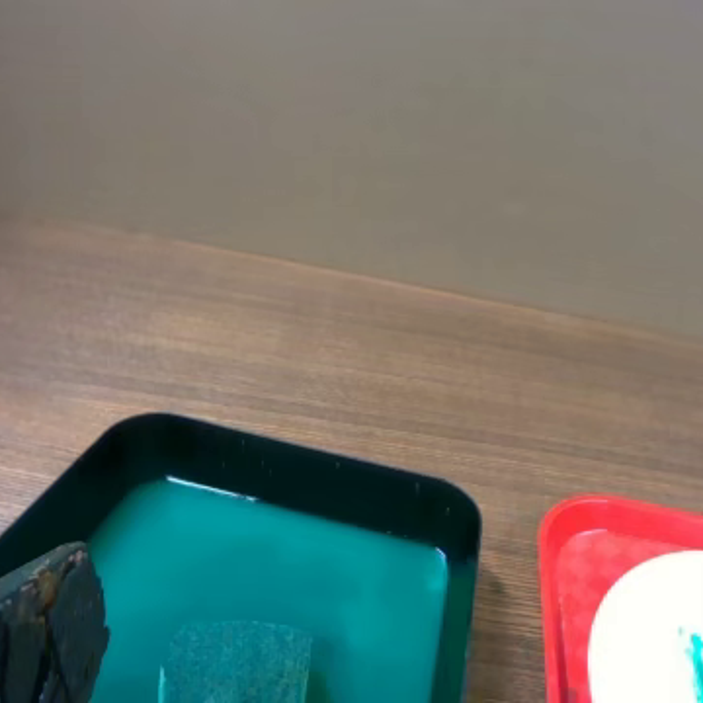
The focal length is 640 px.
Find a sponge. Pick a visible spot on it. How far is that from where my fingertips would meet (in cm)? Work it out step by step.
Where the fingertips would meet: at (416, 577), depth ~ 9.5 cm
Sponge: at (243, 661), depth ~ 22.7 cm
Forward = object depth - fingertip depth = 22.7 - 9.5 = 13.2 cm
Right of the fingertips ~ -6.4 cm
Down from the fingertips ~ 7.7 cm
Distance = sqrt(forward**2 + right**2 + down**2) = sqrt(13.2**2 + (-6.4)**2 + 7.7**2) = 16.6 cm
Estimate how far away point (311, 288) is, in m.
0.58
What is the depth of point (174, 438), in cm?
32.3
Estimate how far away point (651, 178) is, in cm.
55.6
